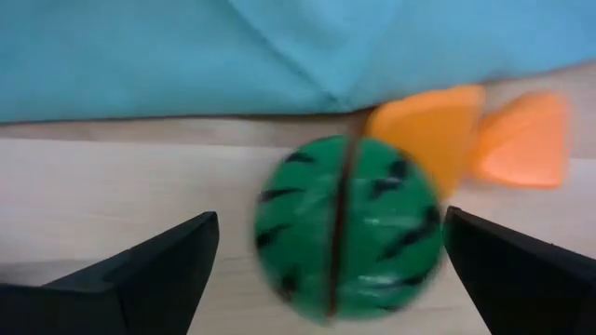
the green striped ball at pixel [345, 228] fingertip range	0.023 m.
